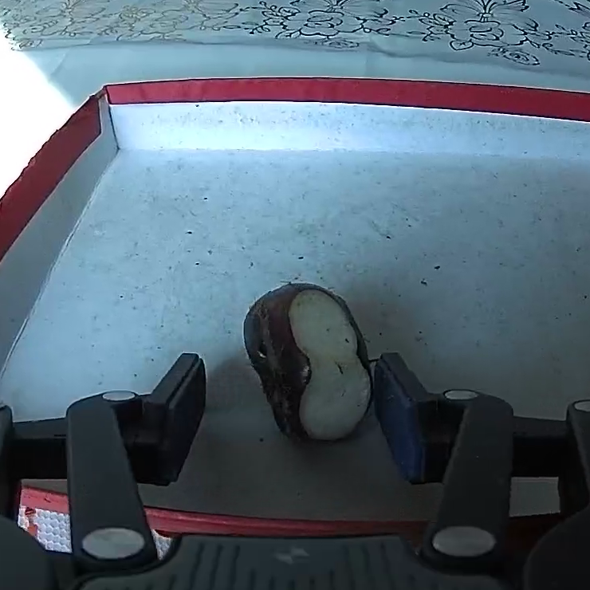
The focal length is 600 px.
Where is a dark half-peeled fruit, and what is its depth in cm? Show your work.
Pixel: (303, 340)
Edge pixels: (280, 288), (343, 437)
Span in the image = √((343 − 280)² + (437 − 288)²) = 162 px
True span ≈ 4.1 cm
Depth = focal length × true span ÷ span in the image = 600 × 4.1 ÷ 162 = 15.2 cm
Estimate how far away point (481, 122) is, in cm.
25.7
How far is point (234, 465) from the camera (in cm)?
15.2
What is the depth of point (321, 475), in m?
0.15
